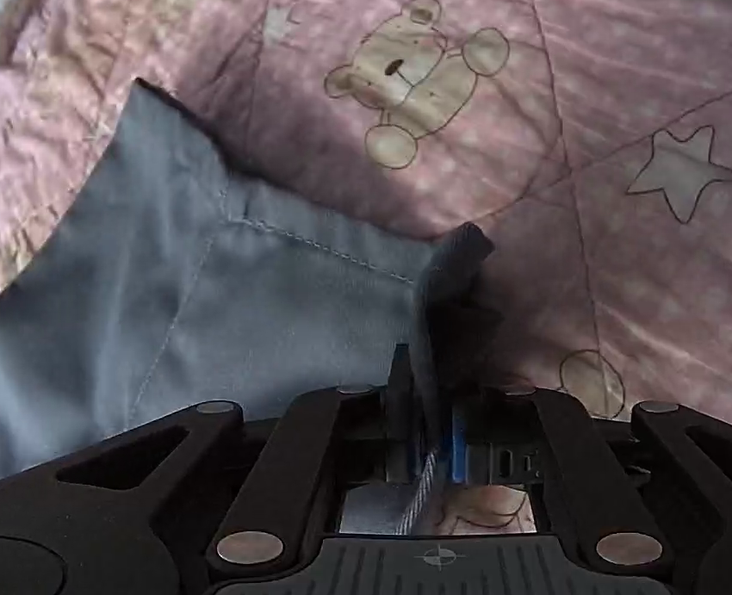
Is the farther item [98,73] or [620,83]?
[98,73]

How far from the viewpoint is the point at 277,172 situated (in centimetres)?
21.9

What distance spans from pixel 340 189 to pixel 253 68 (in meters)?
0.09

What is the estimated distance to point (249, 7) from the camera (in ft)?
0.88

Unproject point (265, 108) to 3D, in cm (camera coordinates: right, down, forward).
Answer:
(-4.0, -7.2, 23.7)

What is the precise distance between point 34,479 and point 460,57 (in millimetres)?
176

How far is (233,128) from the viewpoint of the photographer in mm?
242

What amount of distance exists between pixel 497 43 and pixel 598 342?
0.335ft

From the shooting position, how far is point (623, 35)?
168mm

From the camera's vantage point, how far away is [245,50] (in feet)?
0.84

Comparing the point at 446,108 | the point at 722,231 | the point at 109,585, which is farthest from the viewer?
the point at 446,108

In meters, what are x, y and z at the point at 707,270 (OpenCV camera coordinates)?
(0.083, -0.005, 0.140)

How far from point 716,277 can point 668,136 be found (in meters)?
0.04

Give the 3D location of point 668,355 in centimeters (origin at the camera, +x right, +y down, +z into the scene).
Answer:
(7.1, 1.5, 14.0)

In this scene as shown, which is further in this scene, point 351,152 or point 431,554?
point 351,152

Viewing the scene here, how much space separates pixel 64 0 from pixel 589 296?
433 mm

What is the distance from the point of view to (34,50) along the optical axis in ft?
1.29

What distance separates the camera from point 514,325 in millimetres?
163

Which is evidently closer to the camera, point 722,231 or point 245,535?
point 245,535

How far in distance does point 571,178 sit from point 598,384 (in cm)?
5.7

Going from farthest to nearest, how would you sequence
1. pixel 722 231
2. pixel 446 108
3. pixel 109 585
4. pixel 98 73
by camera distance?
pixel 98 73 → pixel 446 108 → pixel 722 231 → pixel 109 585

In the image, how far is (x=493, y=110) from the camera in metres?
0.18

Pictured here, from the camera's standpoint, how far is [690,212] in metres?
0.15
